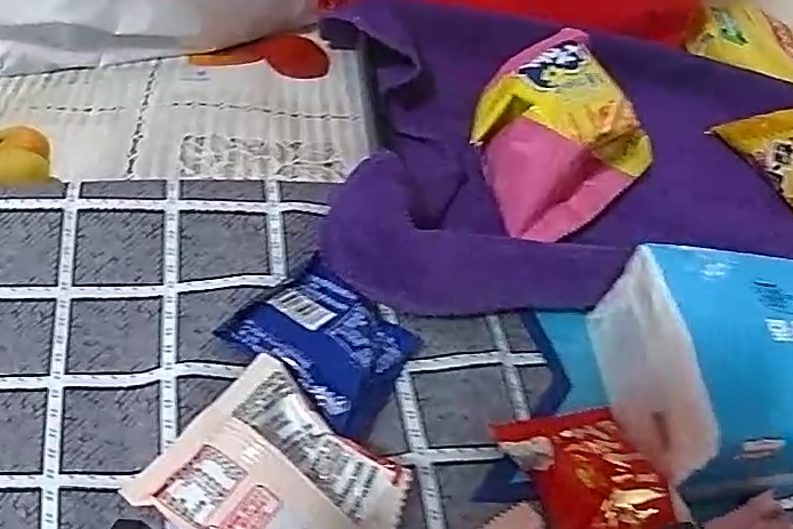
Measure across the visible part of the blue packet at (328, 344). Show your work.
Physical size: about 5.9 cm
Edge pixels: (265, 294), (390, 394)
Apparent size = sqrt((390 - 265)^2 + (394 - 294)^2) = 160 px
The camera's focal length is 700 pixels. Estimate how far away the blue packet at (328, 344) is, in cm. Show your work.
Distance = focal length * physical size / apparent size = 700 * 5.9 / 160 = 25.8 cm
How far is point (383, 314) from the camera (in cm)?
26.8
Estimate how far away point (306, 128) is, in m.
0.342
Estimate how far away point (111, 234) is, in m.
0.262
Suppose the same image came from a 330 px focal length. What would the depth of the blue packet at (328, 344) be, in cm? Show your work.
Distance = focal length * physical size / apparent size = 330 * 5.9 / 160 = 12.2 cm
